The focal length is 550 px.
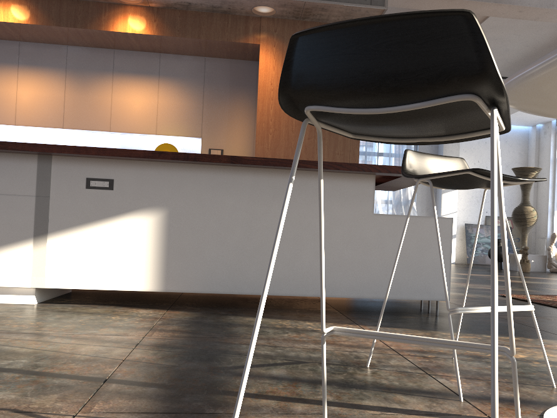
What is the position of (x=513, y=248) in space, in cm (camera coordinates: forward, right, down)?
(199, 86, 15)

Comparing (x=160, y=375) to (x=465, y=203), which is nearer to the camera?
(x=160, y=375)

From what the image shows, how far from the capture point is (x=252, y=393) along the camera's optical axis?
165 centimetres

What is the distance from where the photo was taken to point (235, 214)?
3.50 meters

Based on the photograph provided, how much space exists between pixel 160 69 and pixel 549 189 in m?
12.1

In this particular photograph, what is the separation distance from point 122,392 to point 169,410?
0.72 ft

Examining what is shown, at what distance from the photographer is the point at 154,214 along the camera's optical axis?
11.4ft

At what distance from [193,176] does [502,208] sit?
8.80 ft

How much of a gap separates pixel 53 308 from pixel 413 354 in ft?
6.94

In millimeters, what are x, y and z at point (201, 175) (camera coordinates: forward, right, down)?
(3496, -482, -208)

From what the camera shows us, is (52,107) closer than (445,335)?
No

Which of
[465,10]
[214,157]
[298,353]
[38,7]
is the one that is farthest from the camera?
[38,7]

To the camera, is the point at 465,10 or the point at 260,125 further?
the point at 260,125

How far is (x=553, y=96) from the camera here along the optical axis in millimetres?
1457

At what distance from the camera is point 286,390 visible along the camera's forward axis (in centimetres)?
170

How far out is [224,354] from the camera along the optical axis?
2.19 meters

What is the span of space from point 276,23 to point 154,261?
3268mm

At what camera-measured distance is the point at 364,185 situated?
358cm

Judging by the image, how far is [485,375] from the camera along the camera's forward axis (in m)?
1.99

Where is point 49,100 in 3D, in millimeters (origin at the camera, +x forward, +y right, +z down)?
(6049, -2432, -1152)

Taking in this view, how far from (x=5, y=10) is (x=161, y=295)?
3378 millimetres

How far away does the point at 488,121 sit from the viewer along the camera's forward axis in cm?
104

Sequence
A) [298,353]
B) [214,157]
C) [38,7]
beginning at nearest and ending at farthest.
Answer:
1. [298,353]
2. [214,157]
3. [38,7]
